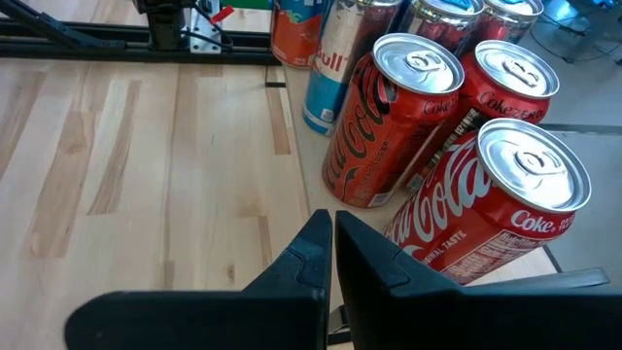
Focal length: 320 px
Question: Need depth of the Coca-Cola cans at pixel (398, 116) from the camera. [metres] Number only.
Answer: 0.172

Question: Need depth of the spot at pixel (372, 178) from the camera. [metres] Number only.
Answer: 0.217

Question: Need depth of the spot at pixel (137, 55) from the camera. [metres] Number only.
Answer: 0.512

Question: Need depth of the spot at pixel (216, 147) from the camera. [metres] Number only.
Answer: 0.449

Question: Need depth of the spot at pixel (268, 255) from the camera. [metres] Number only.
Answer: 0.373

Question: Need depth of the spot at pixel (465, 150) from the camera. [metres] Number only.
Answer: 0.153

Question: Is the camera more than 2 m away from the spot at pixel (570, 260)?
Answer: no

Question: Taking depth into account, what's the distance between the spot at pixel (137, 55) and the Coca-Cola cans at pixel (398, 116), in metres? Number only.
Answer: 0.500

